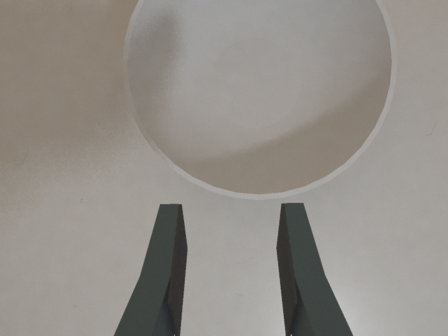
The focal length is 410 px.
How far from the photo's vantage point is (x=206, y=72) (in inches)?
10.82

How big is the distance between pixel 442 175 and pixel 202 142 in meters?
0.163

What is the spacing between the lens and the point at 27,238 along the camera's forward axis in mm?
280

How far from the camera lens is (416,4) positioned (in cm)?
27.7

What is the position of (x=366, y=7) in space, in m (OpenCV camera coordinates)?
(0.082, -0.092, 0.233)

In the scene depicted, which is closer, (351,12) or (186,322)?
(351,12)

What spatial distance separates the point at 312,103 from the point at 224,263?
123mm

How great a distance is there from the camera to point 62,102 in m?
0.282

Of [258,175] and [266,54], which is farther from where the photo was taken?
[266,54]

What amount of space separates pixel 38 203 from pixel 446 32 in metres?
0.302

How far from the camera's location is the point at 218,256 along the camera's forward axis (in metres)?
0.276

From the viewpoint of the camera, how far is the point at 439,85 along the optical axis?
0.275 m

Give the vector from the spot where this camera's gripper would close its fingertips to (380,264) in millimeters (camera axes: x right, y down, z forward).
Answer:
(103, 48, 153)

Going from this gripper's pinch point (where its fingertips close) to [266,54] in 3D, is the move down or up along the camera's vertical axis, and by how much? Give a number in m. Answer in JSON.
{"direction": "up", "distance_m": 0.094}

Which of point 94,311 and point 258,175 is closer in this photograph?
point 258,175

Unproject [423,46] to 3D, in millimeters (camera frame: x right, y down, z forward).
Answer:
(136, -83, 276)

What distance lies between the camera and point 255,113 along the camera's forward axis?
0.898 ft

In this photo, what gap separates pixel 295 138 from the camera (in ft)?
0.875

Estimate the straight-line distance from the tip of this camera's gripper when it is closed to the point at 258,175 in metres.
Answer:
0.132

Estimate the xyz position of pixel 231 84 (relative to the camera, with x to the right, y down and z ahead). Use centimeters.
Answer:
(0.5, -5.7, 27.5)

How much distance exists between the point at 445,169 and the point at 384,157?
4.1cm

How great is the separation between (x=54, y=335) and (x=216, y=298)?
114mm

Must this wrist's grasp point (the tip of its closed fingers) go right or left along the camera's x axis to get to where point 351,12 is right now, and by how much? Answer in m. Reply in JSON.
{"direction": "right", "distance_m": 0.074}

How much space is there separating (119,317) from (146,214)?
0.072m

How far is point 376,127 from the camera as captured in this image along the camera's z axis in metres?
0.223
